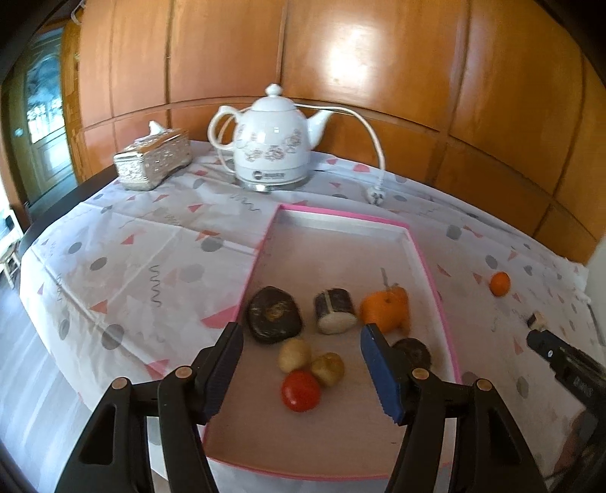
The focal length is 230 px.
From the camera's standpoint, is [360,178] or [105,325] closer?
[105,325]

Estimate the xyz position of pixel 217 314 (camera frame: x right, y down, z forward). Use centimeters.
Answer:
(-8.0, 4.8, 20.9)

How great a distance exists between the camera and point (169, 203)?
36.2 cm

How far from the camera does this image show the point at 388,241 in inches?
12.31

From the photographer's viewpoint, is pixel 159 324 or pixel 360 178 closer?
pixel 159 324

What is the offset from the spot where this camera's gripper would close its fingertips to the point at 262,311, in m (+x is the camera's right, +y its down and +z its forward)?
(-0.031, 0.004, 0.053)

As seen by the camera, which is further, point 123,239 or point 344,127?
point 344,127

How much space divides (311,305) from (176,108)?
2.292 ft

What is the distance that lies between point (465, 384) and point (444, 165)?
460 millimetres

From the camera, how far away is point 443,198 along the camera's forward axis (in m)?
0.445

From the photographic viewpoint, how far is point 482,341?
8.01 inches

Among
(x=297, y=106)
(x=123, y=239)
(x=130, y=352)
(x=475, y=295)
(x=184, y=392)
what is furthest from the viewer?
(x=297, y=106)

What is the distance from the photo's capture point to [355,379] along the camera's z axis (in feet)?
0.558

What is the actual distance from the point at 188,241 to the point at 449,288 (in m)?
0.354

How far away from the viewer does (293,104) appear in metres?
0.350

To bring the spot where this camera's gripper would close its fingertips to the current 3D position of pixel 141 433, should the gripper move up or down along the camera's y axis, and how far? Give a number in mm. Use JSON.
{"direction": "down", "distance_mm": 21}

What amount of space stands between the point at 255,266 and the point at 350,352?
0.120 metres

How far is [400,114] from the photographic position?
15.21 inches

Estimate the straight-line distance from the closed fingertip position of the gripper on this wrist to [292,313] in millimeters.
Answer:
57

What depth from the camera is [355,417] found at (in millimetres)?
146

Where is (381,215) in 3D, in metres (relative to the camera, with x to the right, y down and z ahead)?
(0.126, -0.076, 0.341)

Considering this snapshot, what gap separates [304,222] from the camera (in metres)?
0.320

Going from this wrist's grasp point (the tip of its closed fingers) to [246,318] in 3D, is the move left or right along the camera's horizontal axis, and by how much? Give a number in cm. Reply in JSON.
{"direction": "left", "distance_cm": 4.6}

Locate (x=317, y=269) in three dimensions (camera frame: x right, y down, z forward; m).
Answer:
(0.019, 0.006, 0.261)

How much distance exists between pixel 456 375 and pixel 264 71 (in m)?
0.635

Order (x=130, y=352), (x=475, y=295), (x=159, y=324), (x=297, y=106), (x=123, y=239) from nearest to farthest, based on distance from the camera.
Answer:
1. (x=130, y=352)
2. (x=159, y=324)
3. (x=475, y=295)
4. (x=123, y=239)
5. (x=297, y=106)

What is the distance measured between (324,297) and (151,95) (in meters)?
0.810
